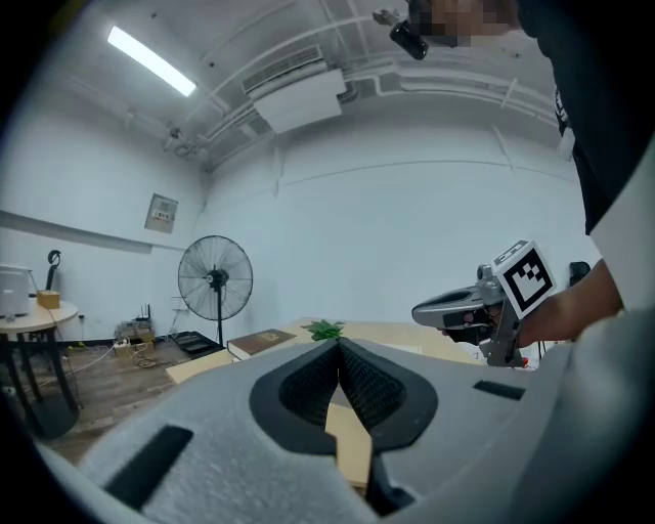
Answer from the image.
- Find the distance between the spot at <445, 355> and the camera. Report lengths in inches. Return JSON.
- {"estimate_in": 18.4}
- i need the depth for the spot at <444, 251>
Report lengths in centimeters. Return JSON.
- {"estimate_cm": 103.4}
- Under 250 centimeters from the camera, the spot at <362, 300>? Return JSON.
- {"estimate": true}
